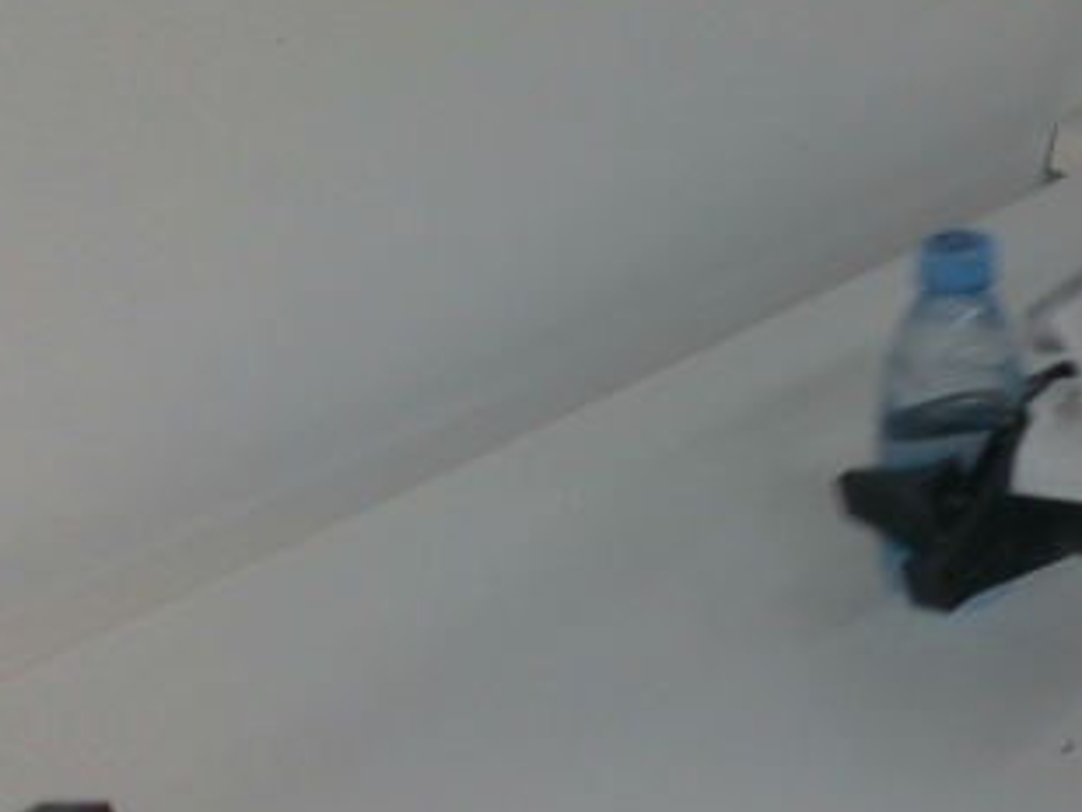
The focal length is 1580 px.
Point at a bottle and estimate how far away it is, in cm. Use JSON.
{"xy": [950, 372], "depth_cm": 64.5}
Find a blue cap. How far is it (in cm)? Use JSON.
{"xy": [957, 253], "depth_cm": 64.5}
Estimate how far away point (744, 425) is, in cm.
77.3
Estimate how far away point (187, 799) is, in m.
0.593
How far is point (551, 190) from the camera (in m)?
0.781
